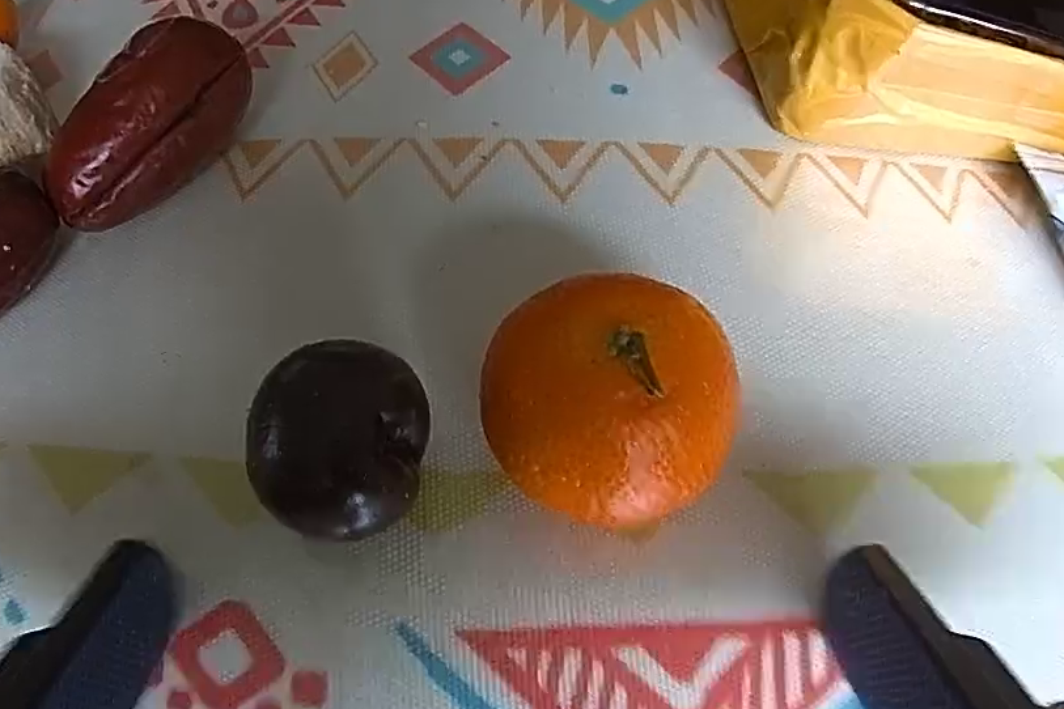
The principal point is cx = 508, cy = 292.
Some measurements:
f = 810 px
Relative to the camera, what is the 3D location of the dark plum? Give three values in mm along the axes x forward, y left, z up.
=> [105, 21, -16]
